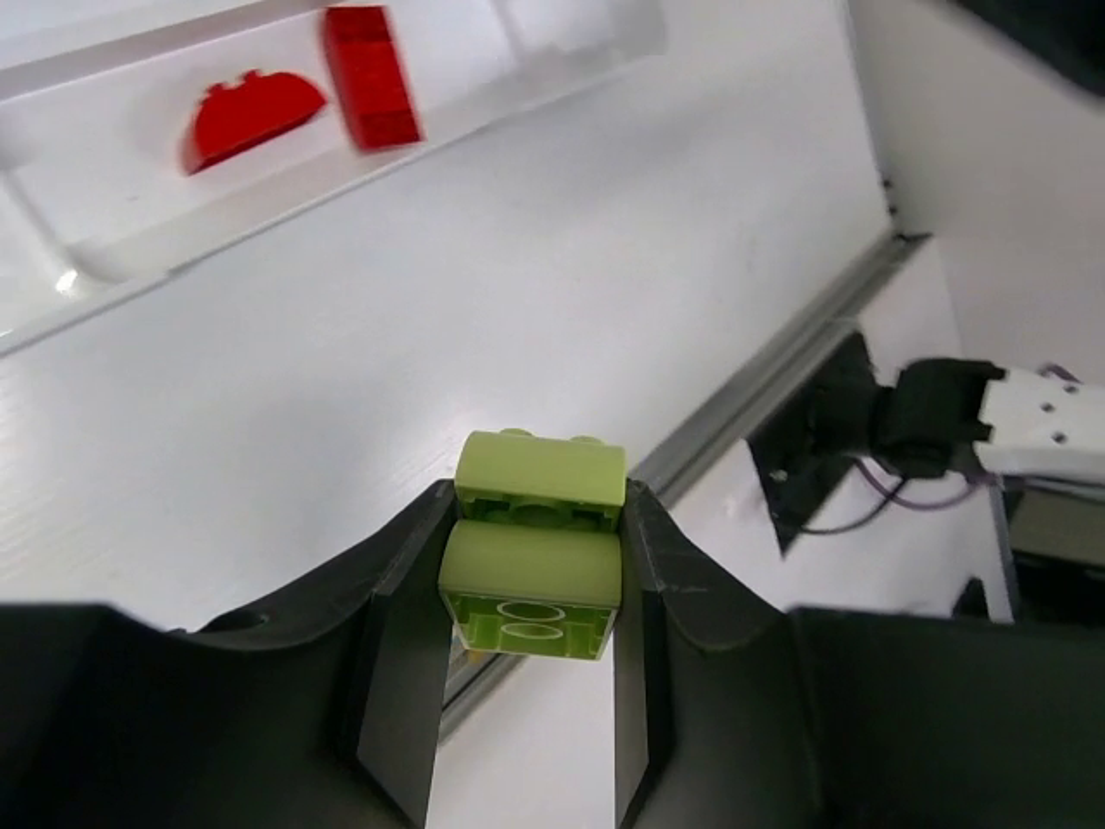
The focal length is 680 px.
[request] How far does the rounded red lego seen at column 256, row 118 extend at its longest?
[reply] Around 59 mm long.
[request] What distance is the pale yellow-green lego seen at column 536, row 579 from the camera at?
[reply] Roughly 118 mm from the viewpoint.
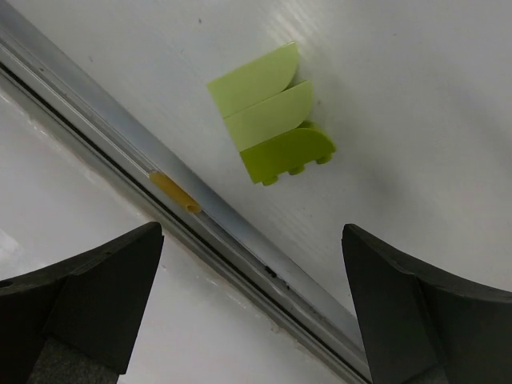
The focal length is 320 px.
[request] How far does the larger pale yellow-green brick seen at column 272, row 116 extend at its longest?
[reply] Around 45 mm long.
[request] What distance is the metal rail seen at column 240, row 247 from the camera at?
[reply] Roughly 223 mm from the viewpoint.
